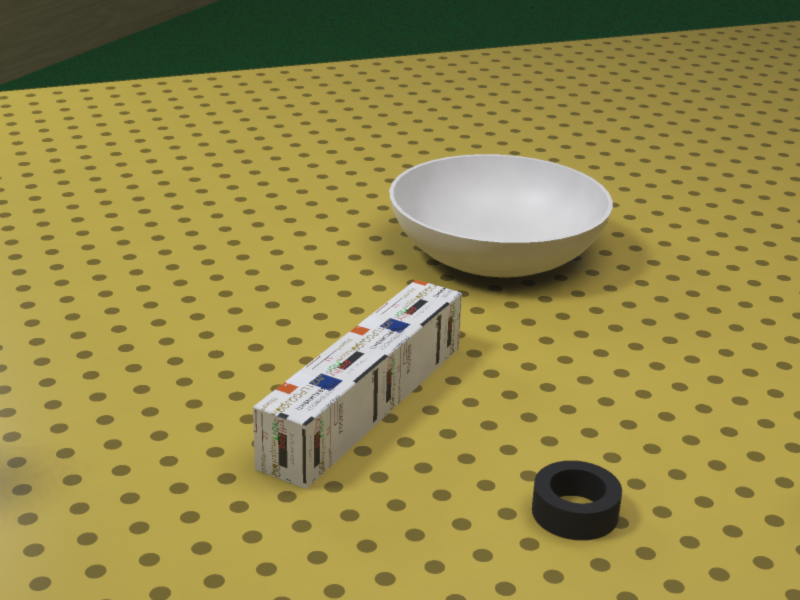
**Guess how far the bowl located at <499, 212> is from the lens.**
Around 104.5 centimeters.

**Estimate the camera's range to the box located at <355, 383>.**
Around 73.4 centimeters.

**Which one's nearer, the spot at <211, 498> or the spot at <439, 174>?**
The spot at <211, 498>.

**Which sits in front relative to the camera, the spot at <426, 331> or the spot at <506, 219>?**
The spot at <426, 331>.

